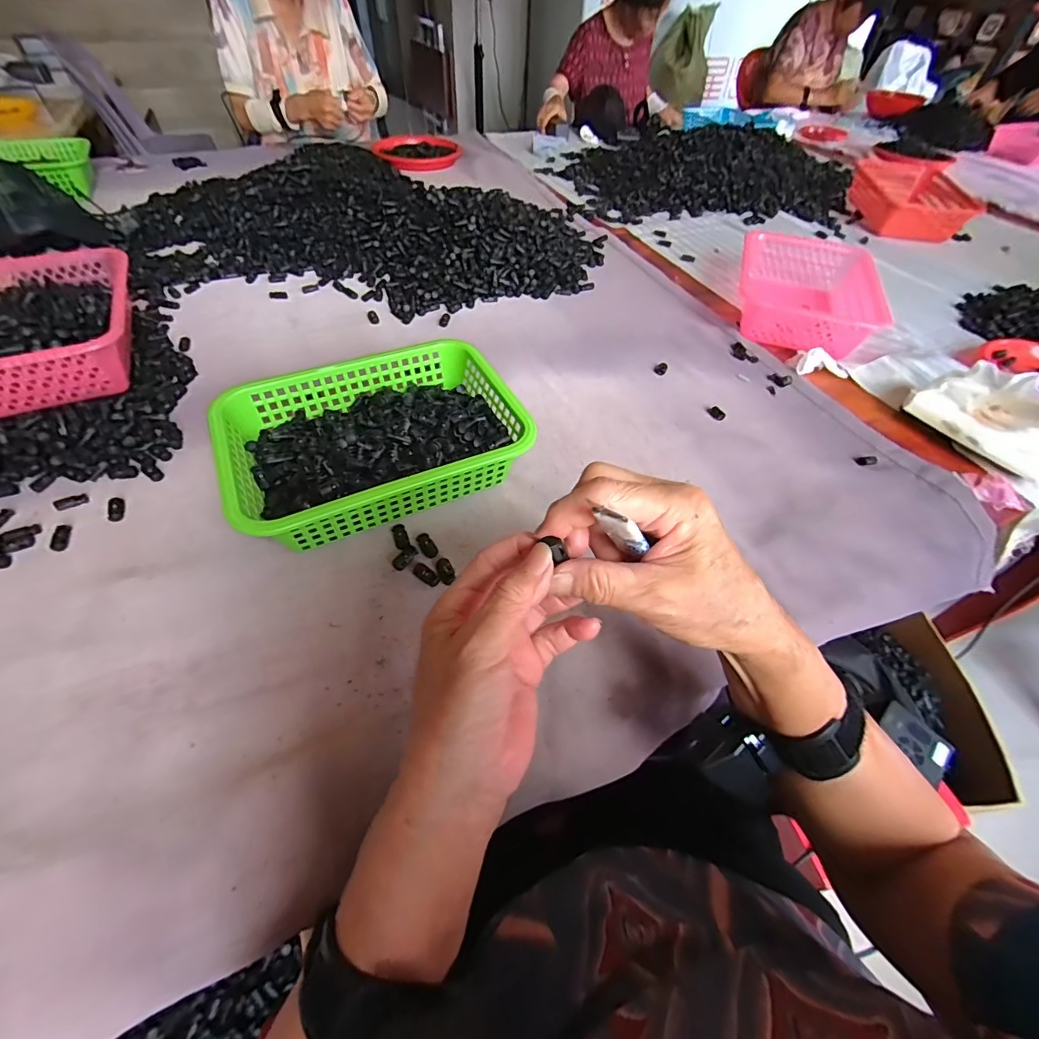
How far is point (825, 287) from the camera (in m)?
0.789
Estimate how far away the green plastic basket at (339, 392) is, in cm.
51.2
